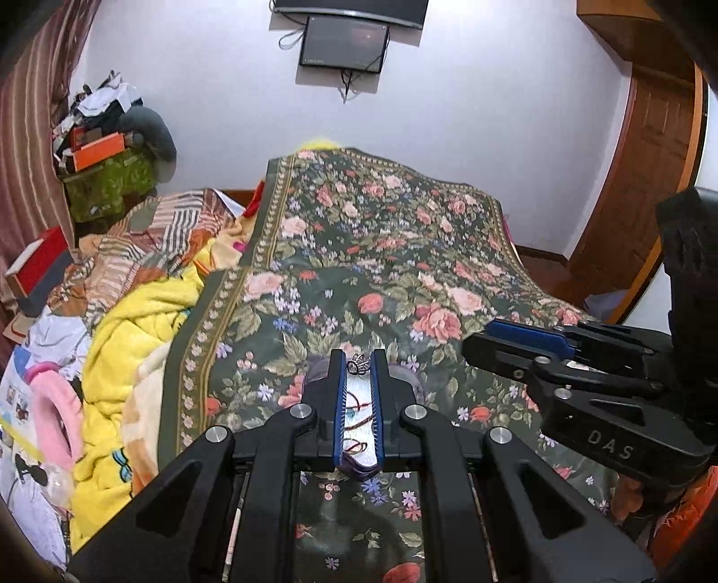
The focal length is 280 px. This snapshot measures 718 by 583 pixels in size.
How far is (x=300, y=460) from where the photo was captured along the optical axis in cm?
6.6

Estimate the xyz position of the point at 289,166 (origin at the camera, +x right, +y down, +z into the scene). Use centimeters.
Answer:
(-17.1, -29.5, 60.4)

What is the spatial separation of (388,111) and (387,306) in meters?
1.330

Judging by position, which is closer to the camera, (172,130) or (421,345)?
(421,345)

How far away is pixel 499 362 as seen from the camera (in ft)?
0.380

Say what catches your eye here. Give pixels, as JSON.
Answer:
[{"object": "wooden door", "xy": [650, 157]}, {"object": "screen", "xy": [343, 43]}]

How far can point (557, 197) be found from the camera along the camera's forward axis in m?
1.611

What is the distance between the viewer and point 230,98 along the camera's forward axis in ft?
3.474

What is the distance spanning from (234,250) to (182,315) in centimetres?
18.4

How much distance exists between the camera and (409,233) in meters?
0.590

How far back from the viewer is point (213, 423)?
18.9 cm

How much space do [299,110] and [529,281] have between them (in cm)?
129.4

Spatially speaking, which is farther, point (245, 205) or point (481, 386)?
point (245, 205)

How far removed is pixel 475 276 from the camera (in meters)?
0.480

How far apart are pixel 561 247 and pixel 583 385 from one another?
8.325ft

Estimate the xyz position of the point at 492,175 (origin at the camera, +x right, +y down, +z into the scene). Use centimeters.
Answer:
(83.9, -72.1, 150.3)

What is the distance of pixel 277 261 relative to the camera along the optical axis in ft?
1.514

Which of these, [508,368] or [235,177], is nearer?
[508,368]
